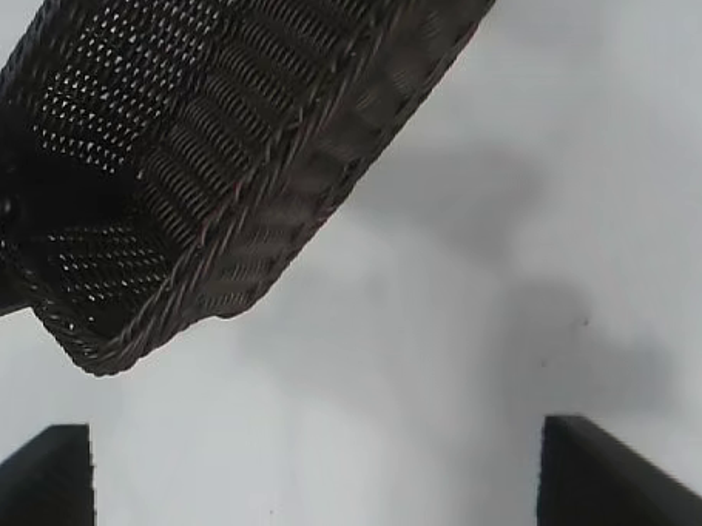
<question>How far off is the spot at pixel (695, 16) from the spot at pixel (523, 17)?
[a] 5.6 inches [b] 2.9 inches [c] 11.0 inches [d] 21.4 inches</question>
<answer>b</answer>
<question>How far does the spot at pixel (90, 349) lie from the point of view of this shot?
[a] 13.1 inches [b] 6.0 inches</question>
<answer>a</answer>
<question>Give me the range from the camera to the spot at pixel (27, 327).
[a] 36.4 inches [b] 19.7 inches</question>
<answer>b</answer>
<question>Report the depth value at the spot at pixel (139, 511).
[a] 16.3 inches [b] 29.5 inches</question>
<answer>a</answer>
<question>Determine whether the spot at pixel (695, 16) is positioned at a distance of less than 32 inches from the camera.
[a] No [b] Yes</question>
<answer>b</answer>
